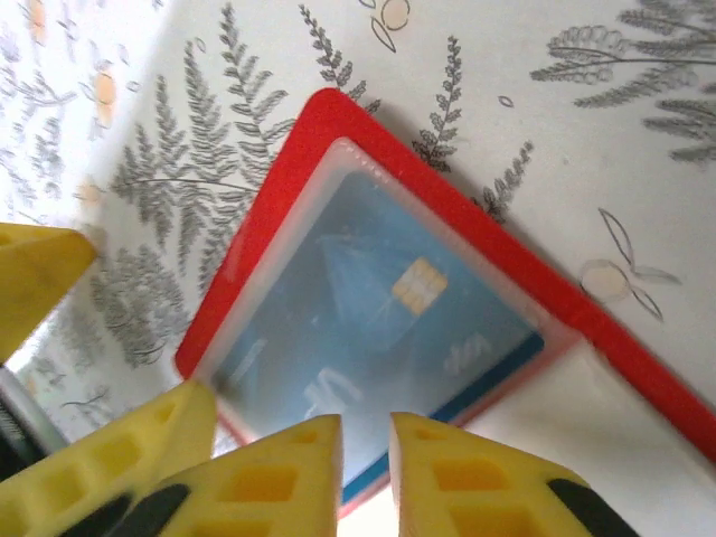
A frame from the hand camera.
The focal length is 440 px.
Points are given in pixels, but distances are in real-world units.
how far is it the spot at pixel column 648, row 417 to the spot at pixel column 467, row 380
Round it. Spell it out. Three centimetres.
how far is it the spot at pixel column 175, row 275 to the spot at pixel column 72, row 207
Round it. Spell it out. Eight centimetres.
how far is it the spot at pixel column 119, row 324 to the spot at pixel column 384, row 477
Round it. Spell it out. Fourteen centimetres.
Which sits further from the lens, the spot at pixel column 467, row 380 or the spot at pixel column 175, row 275? The spot at pixel column 175, row 275.
